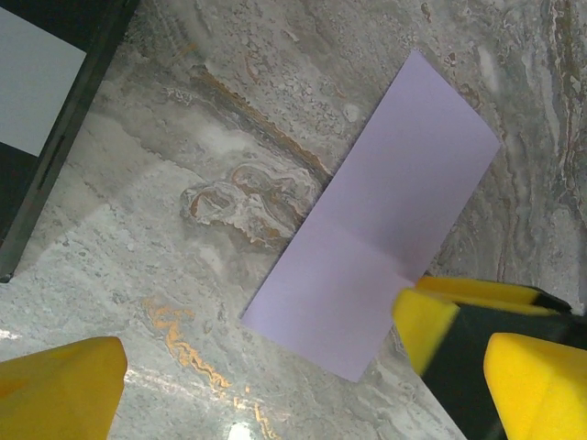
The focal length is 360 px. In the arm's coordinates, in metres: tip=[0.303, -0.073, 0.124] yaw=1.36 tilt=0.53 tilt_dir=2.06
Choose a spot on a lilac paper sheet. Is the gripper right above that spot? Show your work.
Lilac paper sheet: at (386, 213)
Going straight down, the gripper lands at: (218, 264)
Error right in the picture ≈ 0.108 m
Error up in the picture ≈ 0.024 m
Picture right, in the arm's axes = (cos(yaw), sin(yaw)) = (cos(1.36), sin(1.36)) = (0.209, 0.978)
Picture up, in the arm's axes = (-sin(yaw), cos(yaw)) = (-0.978, 0.209)
Move = error right × picture right + error up × picture up = 0.108 × (0.209, 0.978) + 0.024 × (-0.978, 0.209) = (-0.001, 0.111) m
New position = tip + move = (0.303, -0.073) + (-0.001, 0.111) = (0.302, 0.038) m
Distance to move = √((-0.001)² + 0.111²) = 0.111 m
Lined up (within 0.02 m)? 0.111 ≥ 0.02, so no
